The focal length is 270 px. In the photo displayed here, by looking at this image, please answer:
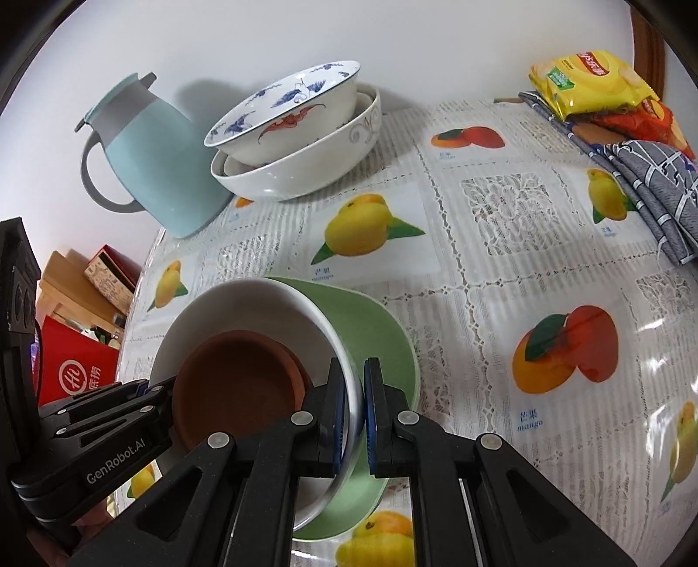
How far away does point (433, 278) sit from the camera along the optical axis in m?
0.176

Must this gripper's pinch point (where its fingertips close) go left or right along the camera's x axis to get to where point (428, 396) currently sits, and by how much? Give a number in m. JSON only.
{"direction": "right", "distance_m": 0.042}

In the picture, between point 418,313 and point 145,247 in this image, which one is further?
point 145,247

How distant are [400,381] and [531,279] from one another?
11.6 centimetres

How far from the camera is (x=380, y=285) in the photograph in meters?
0.185

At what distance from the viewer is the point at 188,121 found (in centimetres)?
24.2

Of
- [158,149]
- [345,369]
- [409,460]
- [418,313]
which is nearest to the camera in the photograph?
[409,460]

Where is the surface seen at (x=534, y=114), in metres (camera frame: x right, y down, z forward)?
(0.244, -0.247, 0.238)

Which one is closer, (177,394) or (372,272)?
(177,394)

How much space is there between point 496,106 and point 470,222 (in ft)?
0.810

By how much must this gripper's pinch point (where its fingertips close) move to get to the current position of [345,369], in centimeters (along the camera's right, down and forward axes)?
(-0.4, -1.0, -3.2)

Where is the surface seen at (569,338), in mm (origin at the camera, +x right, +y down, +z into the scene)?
(134, 25, 126)

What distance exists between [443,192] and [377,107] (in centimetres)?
10.0

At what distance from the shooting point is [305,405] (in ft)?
0.286

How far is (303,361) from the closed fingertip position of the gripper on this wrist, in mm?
27

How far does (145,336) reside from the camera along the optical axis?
25.0 cm

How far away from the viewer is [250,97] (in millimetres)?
258

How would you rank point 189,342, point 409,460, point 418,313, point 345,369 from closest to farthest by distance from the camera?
1. point 409,460
2. point 345,369
3. point 189,342
4. point 418,313

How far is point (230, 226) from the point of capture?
0.284 meters

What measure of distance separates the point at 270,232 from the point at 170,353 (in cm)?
16.0

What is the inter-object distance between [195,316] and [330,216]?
0.143 meters

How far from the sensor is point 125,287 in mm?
517

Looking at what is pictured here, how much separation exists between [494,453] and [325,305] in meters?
0.108

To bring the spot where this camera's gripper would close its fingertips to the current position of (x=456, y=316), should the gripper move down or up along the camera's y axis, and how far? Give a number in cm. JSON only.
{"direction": "up", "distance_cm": 2.4}

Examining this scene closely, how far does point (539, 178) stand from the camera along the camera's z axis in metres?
0.187

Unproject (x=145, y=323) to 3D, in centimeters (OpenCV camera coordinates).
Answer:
(-26.1, 3.2, 26.1)

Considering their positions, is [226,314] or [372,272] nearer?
[226,314]
